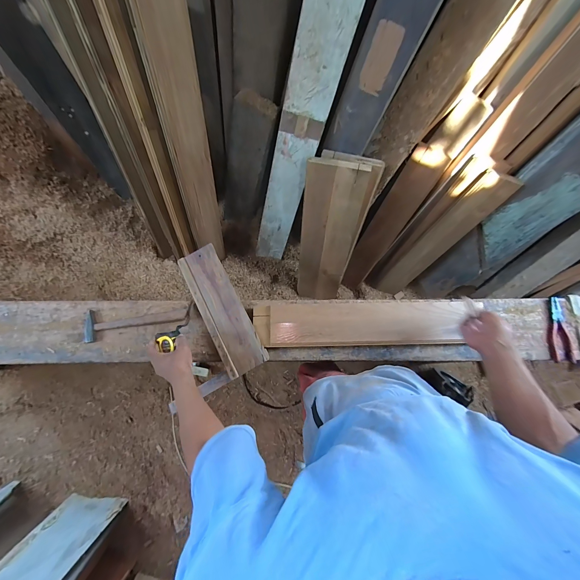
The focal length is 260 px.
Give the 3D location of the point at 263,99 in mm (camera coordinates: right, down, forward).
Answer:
(-79, -555, 762)

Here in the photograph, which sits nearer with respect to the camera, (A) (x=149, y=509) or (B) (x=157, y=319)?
(B) (x=157, y=319)

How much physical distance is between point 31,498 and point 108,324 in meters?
1.209

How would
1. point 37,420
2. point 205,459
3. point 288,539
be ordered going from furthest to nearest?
1. point 37,420
2. point 205,459
3. point 288,539

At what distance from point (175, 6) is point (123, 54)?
0.162m

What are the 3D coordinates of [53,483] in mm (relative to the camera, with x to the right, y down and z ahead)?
(-1173, 960, 1295)

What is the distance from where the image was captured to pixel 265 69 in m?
0.729

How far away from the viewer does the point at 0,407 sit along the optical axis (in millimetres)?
1321

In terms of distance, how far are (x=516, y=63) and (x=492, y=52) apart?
0.215 feet

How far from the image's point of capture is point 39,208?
3.228ft

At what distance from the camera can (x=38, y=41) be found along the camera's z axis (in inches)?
27.94

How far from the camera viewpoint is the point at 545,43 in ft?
1.912

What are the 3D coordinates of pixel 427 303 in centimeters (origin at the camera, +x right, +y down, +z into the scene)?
(41.6, 4.2, 79.0)

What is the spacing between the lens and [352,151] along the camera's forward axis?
0.791 meters

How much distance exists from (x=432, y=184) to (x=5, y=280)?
5.421 feet

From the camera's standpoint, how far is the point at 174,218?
98.1 cm

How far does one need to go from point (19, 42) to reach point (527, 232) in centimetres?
162.4

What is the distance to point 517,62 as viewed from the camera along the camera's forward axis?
2.101ft

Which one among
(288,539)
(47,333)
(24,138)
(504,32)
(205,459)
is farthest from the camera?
(24,138)

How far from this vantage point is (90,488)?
1233 millimetres

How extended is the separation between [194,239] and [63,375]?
1047 mm

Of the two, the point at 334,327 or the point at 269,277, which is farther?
the point at 269,277

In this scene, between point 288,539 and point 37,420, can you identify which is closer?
point 288,539
